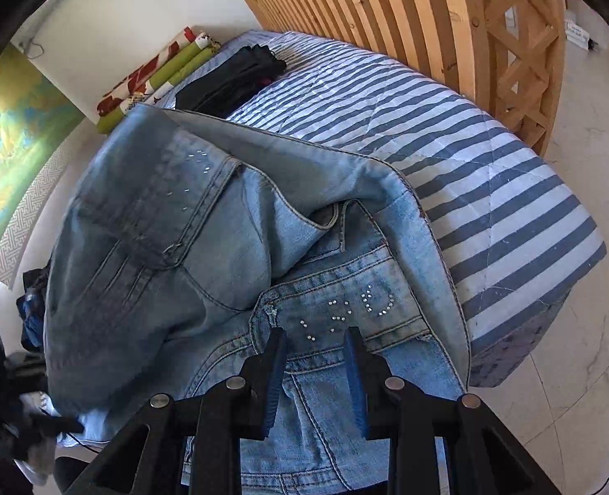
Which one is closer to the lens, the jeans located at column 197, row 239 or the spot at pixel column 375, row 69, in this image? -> jeans located at column 197, row 239
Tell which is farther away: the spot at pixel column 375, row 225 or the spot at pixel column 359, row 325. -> spot at pixel column 375, row 225
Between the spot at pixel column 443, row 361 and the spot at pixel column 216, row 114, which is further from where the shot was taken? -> spot at pixel column 216, row 114
